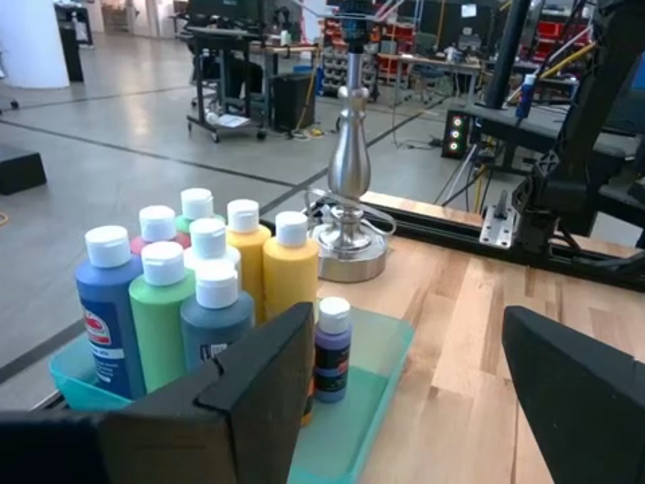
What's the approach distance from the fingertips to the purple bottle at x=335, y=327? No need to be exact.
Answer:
Approximately 9 inches.
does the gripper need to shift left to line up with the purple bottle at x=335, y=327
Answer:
Yes.
